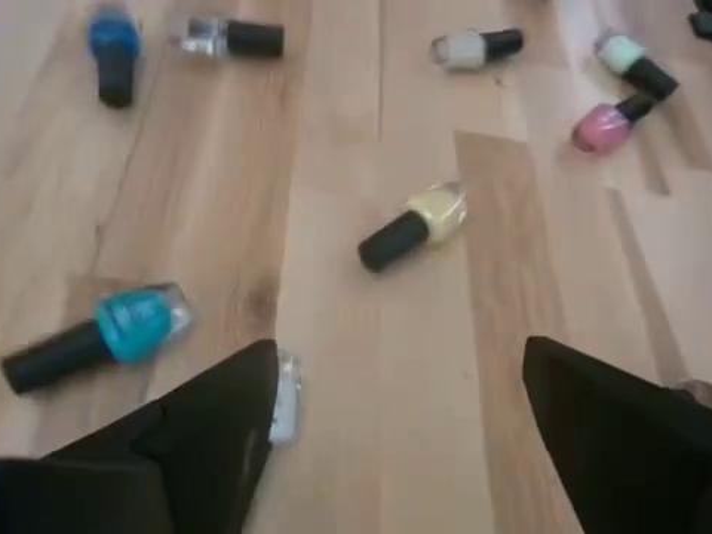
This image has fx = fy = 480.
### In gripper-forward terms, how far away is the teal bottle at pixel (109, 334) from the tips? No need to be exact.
54 millimetres

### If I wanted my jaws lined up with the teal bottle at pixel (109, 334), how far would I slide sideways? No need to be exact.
100 millimetres to the left

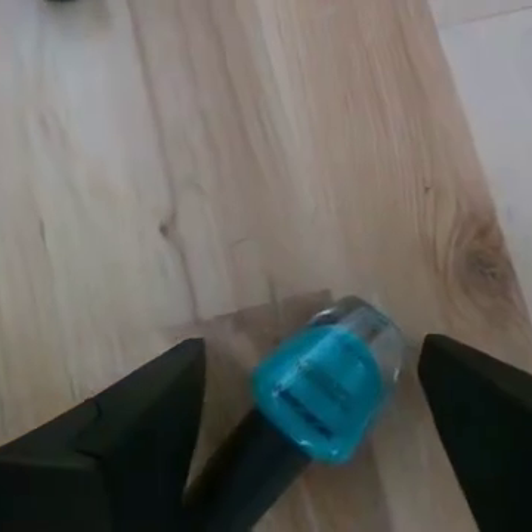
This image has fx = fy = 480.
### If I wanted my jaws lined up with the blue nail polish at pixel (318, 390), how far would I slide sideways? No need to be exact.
2 millimetres to the left

